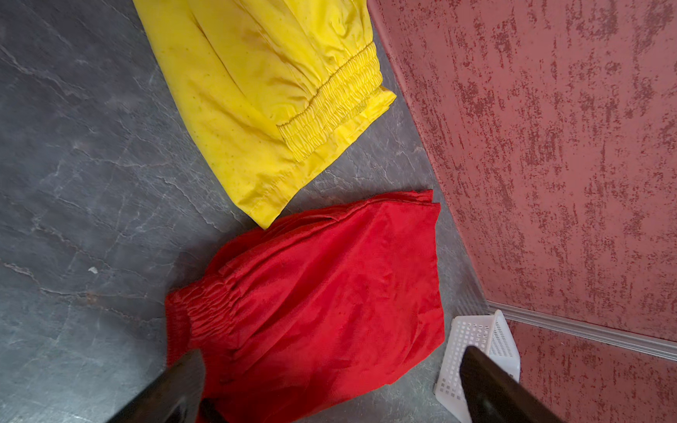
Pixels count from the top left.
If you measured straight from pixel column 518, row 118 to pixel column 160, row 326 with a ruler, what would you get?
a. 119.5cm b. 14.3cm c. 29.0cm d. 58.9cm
d.
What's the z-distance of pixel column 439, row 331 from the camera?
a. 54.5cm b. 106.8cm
a.
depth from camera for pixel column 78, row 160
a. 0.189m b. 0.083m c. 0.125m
a.
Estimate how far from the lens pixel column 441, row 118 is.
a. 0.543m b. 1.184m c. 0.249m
a.
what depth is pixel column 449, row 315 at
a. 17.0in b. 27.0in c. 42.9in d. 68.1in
b.
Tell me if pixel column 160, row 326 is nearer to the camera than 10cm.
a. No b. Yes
a.
